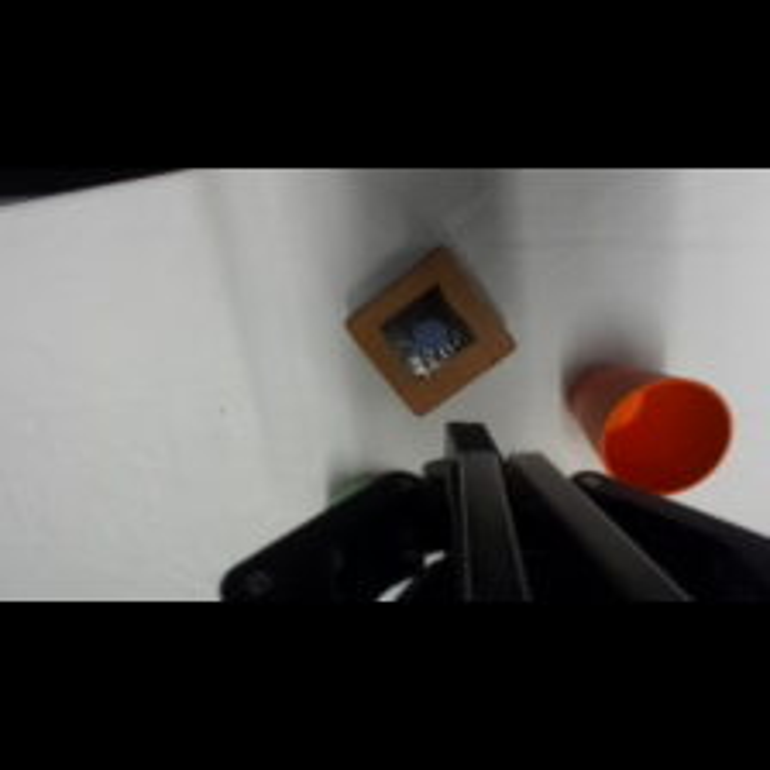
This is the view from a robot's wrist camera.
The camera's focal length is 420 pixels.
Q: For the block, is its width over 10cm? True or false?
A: false
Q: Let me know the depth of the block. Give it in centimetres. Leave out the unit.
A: 29
